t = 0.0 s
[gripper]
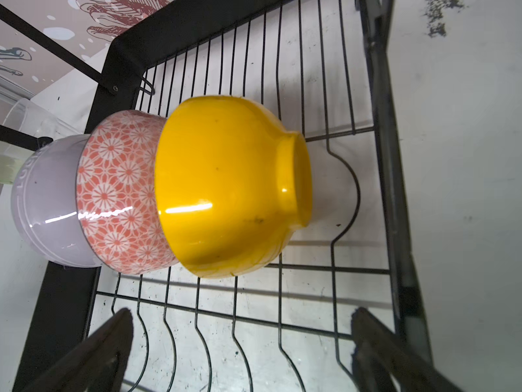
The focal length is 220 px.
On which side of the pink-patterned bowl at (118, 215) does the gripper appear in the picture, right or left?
right

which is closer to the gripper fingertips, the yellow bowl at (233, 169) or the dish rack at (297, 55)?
the yellow bowl

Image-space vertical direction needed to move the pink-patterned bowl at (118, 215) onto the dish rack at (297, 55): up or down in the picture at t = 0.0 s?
up

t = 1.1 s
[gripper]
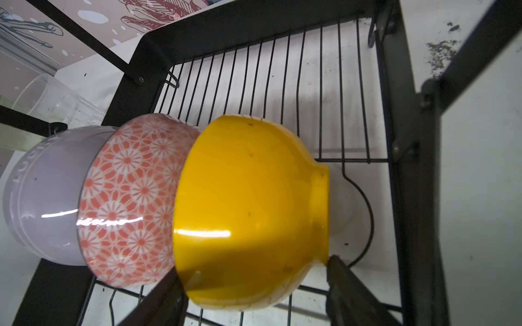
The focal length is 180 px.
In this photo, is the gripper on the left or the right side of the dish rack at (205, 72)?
right

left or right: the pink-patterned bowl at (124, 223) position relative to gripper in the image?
left

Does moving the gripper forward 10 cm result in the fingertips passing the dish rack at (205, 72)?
nope

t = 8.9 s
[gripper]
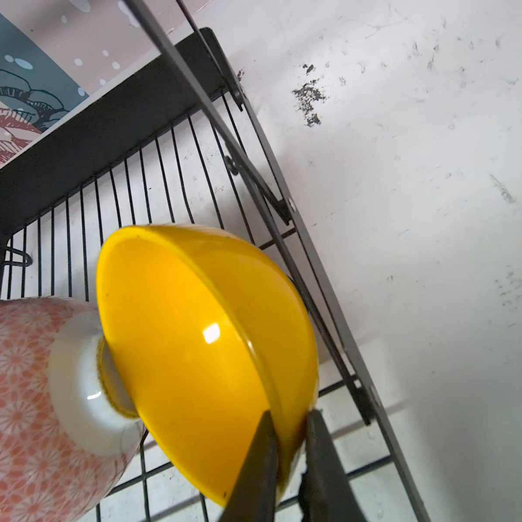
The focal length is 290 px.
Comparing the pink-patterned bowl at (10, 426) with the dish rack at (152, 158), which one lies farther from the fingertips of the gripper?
the dish rack

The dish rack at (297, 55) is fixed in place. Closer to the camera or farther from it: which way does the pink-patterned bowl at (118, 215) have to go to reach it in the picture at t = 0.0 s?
farther

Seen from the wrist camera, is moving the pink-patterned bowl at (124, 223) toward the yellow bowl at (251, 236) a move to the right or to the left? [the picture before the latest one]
right

